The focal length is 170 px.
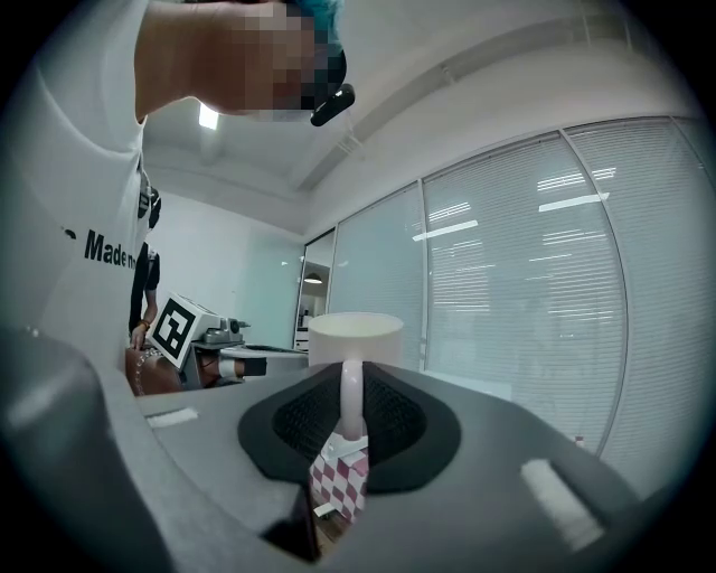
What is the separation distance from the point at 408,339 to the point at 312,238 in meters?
2.228

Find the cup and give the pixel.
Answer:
(355, 332)

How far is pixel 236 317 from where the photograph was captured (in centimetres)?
213.1

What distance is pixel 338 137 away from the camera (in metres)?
1.931

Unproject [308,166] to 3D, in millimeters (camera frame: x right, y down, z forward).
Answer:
(-848, -1973, 2431)

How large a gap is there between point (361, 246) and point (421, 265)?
2.441 feet

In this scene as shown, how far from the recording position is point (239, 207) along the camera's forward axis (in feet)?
7.204

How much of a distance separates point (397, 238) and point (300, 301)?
1984 mm

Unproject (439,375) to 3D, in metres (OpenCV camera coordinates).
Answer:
(0.532, 0.608, 0.978)

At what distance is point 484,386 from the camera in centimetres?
74.5

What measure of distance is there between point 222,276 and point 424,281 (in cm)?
257.5

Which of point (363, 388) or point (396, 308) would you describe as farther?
point (396, 308)

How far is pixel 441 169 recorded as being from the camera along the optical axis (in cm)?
115.6

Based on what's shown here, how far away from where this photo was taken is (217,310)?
1970 millimetres

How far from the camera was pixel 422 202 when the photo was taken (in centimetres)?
127.6

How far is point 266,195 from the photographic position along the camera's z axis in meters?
2.457

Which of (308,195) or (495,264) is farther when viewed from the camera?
(308,195)

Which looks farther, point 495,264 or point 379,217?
point 379,217

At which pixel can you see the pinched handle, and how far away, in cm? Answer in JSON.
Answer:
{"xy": [351, 421], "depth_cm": 9.0}
